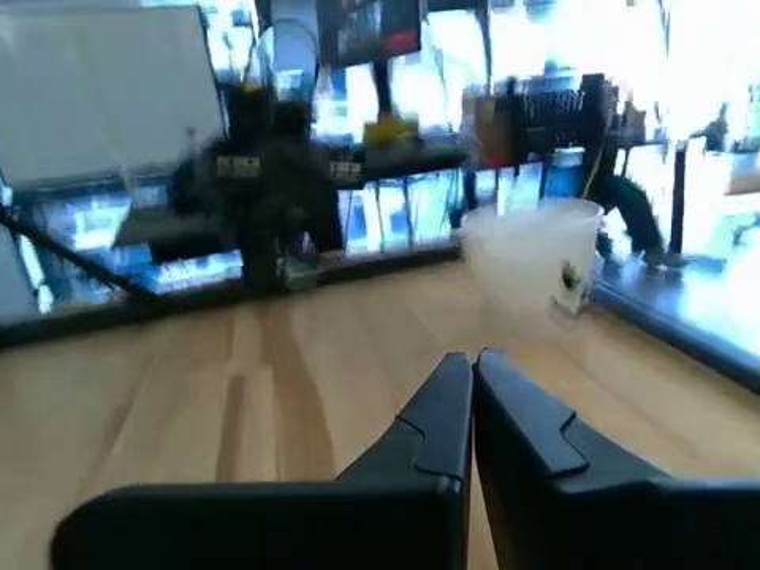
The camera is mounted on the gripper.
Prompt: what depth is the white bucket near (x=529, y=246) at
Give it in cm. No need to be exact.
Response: It's roughly 49 centimeters from the lens.

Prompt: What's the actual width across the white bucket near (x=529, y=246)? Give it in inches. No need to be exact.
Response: Something like 5 inches.

